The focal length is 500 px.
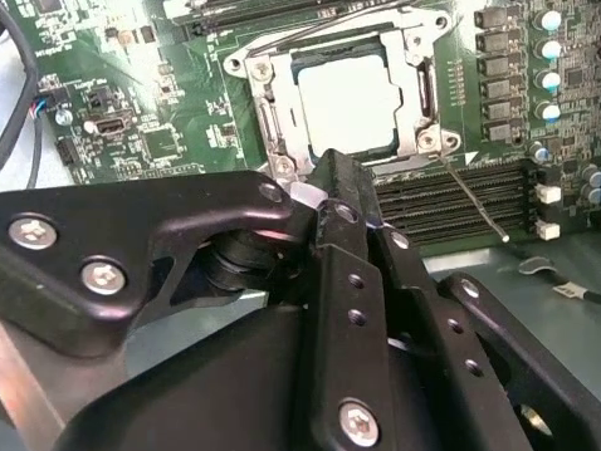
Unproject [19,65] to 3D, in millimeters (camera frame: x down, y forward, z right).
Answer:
(-79, 243, -139)

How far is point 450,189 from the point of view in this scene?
0.830ft

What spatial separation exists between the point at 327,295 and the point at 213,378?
26 millimetres

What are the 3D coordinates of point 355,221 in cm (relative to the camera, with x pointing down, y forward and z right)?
(-0.1, 13.1, 1.4)

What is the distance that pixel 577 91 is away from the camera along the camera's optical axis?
0.230 m

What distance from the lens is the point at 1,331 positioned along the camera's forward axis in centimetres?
7.0

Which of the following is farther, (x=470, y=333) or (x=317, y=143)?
(x=317, y=143)

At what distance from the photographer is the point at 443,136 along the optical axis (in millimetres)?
240

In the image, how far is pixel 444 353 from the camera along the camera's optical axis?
8.8cm

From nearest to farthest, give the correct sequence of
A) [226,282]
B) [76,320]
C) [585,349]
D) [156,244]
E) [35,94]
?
[76,320] → [156,244] → [226,282] → [585,349] → [35,94]

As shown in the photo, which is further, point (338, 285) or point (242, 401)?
point (338, 285)

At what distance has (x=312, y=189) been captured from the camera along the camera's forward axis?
14.3 centimetres

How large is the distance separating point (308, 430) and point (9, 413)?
0.141ft

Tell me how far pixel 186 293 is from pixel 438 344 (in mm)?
53

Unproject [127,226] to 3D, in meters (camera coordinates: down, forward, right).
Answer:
(0.000, 0.084, -0.029)

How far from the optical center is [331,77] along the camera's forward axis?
0.222m

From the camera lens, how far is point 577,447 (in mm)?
91

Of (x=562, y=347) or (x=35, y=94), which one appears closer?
(x=562, y=347)

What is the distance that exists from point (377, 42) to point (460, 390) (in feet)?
0.580

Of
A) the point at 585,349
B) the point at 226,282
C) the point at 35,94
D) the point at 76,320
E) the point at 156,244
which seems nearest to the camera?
the point at 76,320

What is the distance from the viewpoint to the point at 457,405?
0.257 feet

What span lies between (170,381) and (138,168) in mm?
205
